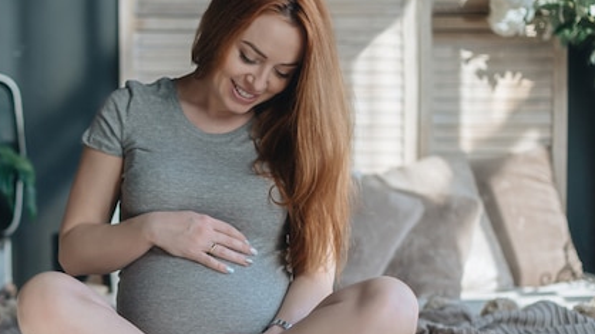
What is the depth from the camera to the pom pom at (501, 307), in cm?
267.8
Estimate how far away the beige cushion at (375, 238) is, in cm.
321.3
